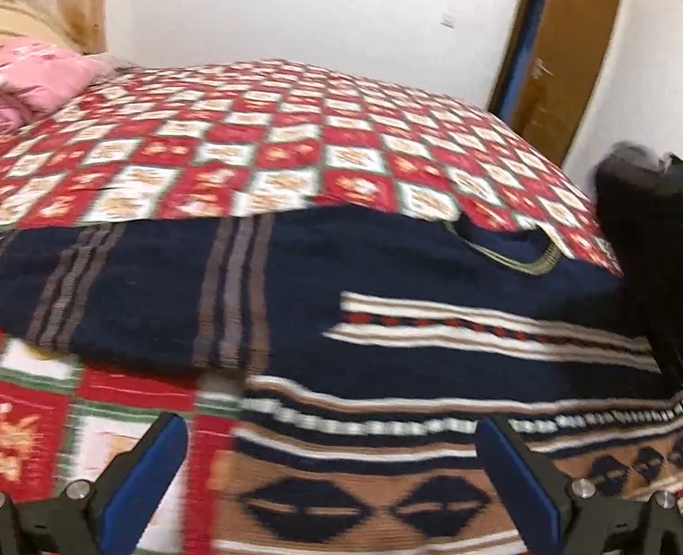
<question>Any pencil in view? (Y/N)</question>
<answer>N</answer>
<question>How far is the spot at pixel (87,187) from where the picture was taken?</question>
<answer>Approximately 34.5 centimetres.</answer>
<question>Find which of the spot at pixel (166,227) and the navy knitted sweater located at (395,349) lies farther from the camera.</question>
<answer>The more distant is the spot at pixel (166,227).</answer>
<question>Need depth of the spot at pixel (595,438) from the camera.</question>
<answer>The camera is 19.5 centimetres from the spot at pixel (595,438).</answer>
